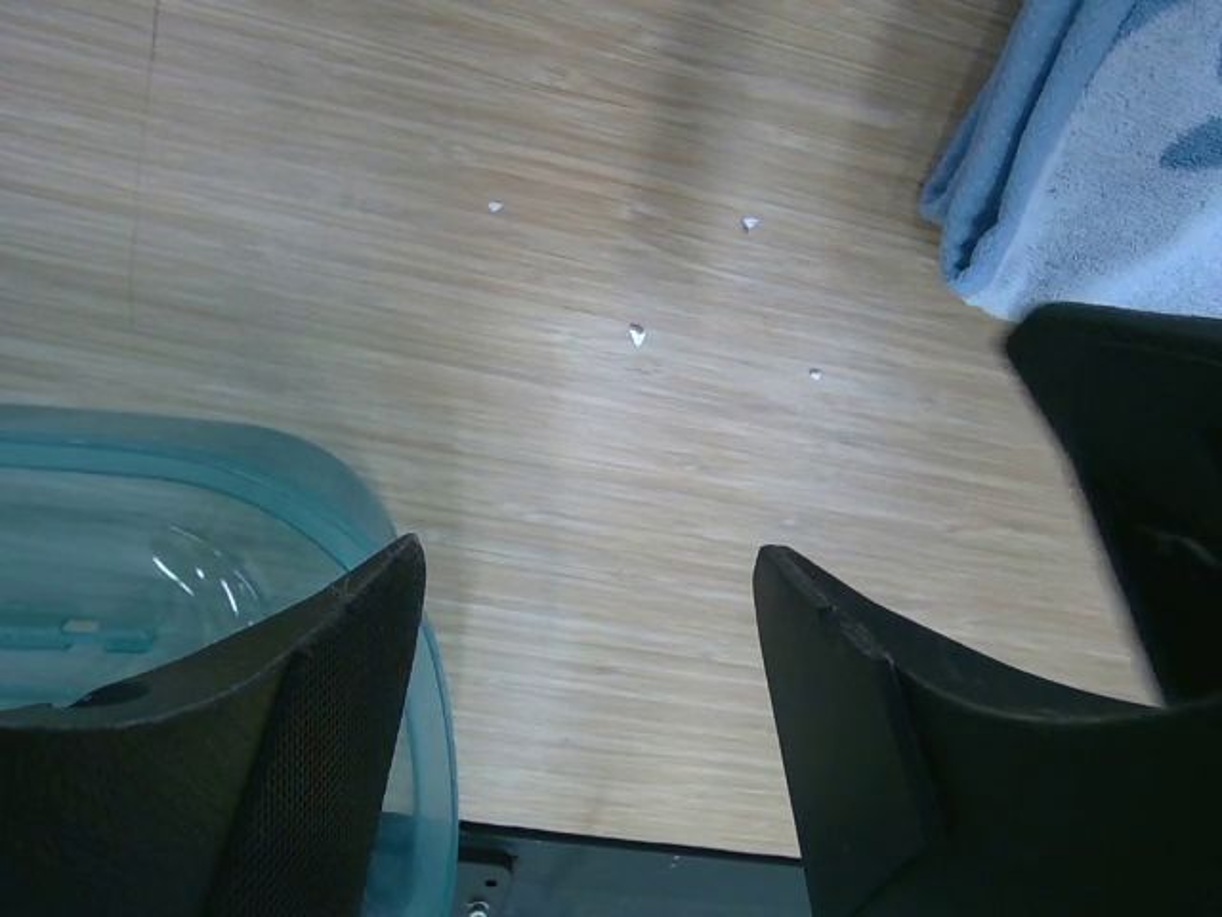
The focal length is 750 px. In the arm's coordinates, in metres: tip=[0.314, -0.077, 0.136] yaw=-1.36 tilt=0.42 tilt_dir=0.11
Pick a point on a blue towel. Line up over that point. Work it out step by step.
Blue towel: pixel (1075, 186)
Spot straight below the gripper: (581, 356)
Offset right in the picture ≈ 0.150 m
Offset up in the picture ≈ 0.060 m
Picture right, in the arm's axes = (cos(yaw), sin(yaw)) = (cos(-1.36), sin(-1.36)) = (0.209, -0.978)
Picture up, in the arm's axes = (-sin(yaw), cos(yaw)) = (0.978, 0.209)
Move = offset right * picture right + offset up * picture up = 0.150 * (0.209, -0.978) + 0.060 * (0.978, 0.209) = (0.090, -0.134) m
New position = tip + move = (0.314, -0.077) + (0.090, -0.134) = (0.404, -0.211) m
Distance to move = sqrt(0.090^2 + (-0.134)^2) = 0.161 m
Lined up before the move (within 0.02 m)? 0.161 >= 0.02, so no
